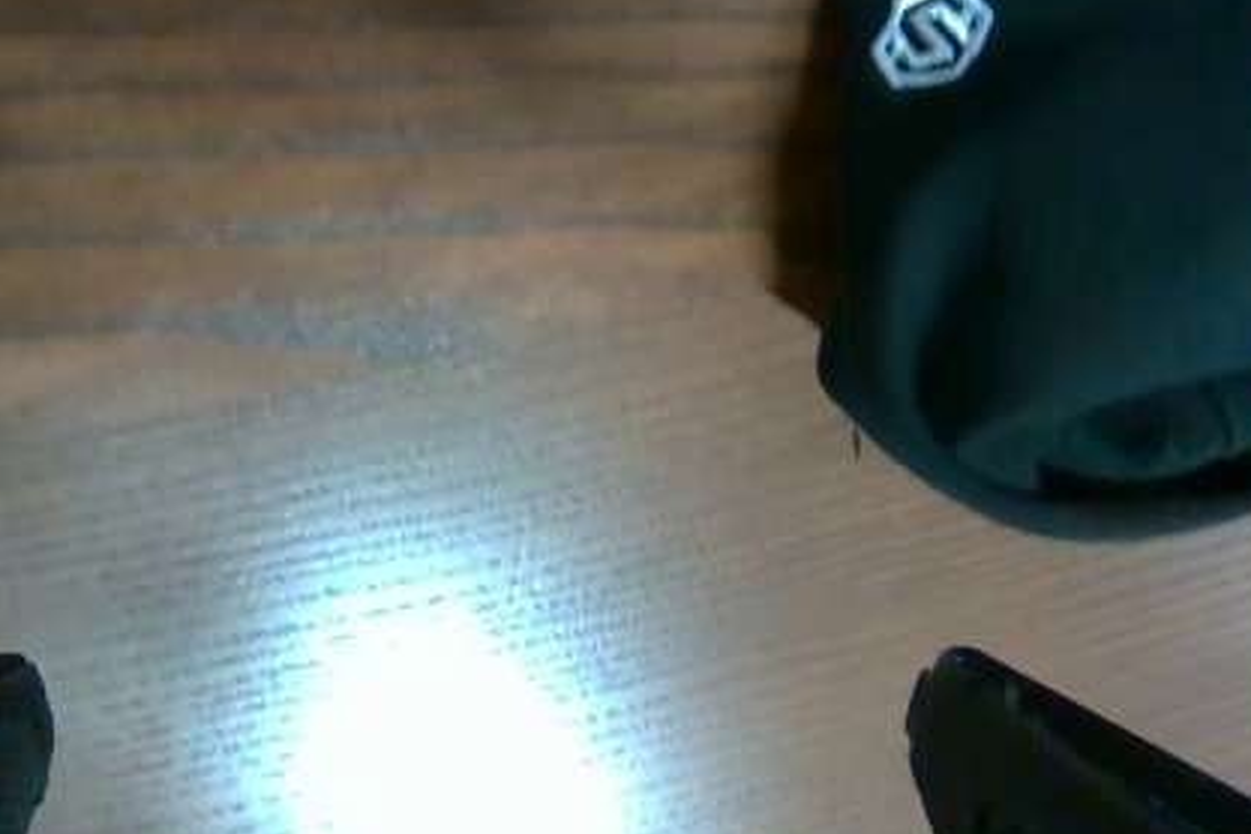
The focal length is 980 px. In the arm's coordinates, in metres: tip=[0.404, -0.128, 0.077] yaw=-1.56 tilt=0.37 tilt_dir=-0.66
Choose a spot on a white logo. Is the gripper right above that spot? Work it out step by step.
White logo: at (940, 22)
Where the gripper would land: (368, 467)
Gap right in the image: about 0.094 m
Gap up in the image: about 0.079 m
Image right, in the arm's axes = (cos(yaw), sin(yaw)) = (cos(-1.56), sin(-1.56)) = (0.011, -1.000)
Image up, in the arm's axes = (-sin(yaw), cos(yaw)) = (1.000, 0.011)
Move = gap right * image right + gap up * image up = 0.094 * (0.011, -1.000) + 0.079 * (1.000, 0.011) = (0.080, -0.093) m
New position = tip + move = (0.404, -0.128) + (0.080, -0.093) = (0.484, -0.221) m
Length of the move = sqrt(0.080^2 + (-0.093)^2) = 0.123 m
Lined up (within 0.02 m)? 0.123 >= 0.02, so no
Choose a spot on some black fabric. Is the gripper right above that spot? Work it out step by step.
Black fabric: at (1132, 331)
Where the gripper would land: (368, 467)
Gap right in the image: about 0.111 m
Gap up in the image: about 0.030 m
Image right, in the arm's axes = (cos(yaw), sin(yaw)) = (cos(-1.56), sin(-1.56)) = (0.011, -1.000)
Image up, in the arm's axes = (-sin(yaw), cos(yaw)) = (1.000, 0.011)
Move = gap right * image right + gap up * image up = 0.111 * (0.011, -1.000) + 0.030 * (1.000, 0.011) = (0.031, -0.111) m
New position = tip + move = (0.404, -0.128) + (0.031, -0.111) = (0.435, -0.239) m
Length of the move = sqrt(0.031^2 + (-0.111)^2) = 0.115 m
Lined up (within 0.02 m)? 0.115 >= 0.02, so no
